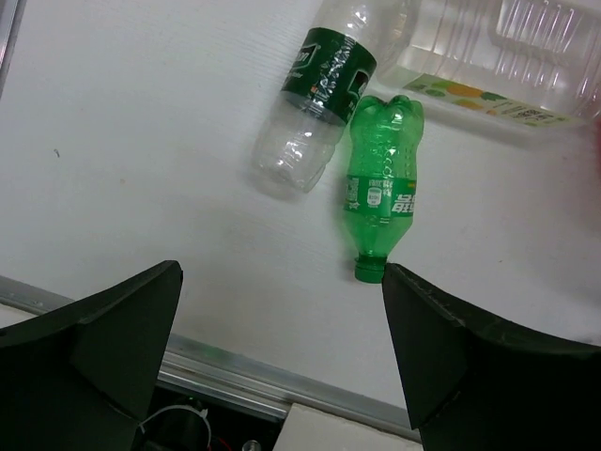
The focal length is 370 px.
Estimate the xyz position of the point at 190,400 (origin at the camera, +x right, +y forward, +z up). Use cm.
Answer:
(-10.6, 37.4, -17.5)

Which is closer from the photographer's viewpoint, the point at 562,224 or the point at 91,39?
the point at 91,39

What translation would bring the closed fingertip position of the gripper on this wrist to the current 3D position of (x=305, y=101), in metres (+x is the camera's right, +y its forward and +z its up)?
(0.015, 0.141, 0.117)

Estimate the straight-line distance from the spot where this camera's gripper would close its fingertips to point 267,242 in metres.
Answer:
0.210

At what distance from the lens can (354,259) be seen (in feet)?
1.198

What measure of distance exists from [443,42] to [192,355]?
366mm

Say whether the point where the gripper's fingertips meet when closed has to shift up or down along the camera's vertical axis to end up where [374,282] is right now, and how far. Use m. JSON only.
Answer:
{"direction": "down", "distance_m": 0.030}

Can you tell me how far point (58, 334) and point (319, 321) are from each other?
31.6 cm

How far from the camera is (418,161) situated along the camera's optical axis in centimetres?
35.3

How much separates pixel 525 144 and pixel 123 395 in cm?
39.2

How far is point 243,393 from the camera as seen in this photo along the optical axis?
1.283ft

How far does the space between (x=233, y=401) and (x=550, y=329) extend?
345 mm

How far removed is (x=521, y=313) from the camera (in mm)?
383

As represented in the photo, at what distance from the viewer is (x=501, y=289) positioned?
37.8 centimetres

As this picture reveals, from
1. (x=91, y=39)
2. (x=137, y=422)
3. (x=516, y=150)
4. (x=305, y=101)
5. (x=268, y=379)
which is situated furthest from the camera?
(x=268, y=379)

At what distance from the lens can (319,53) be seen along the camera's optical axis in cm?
28.4

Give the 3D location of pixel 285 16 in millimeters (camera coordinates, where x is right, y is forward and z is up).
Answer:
(-7, 326, 189)

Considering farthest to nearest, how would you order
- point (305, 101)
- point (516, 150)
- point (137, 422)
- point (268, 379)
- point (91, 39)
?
point (268, 379), point (516, 150), point (91, 39), point (305, 101), point (137, 422)

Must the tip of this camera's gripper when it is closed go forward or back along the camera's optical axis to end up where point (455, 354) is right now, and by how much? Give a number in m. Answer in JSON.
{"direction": "back", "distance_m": 0.069}

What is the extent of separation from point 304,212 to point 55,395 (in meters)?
0.291

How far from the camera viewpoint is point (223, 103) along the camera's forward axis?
0.336 m

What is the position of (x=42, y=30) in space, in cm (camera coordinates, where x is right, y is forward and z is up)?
(-22.0, 31.9, 17.4)

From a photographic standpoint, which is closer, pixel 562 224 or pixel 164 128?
pixel 164 128

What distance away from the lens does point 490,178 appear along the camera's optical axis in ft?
1.175

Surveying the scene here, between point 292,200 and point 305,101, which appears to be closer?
point 305,101

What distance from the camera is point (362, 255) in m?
0.331

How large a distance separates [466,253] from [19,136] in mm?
440
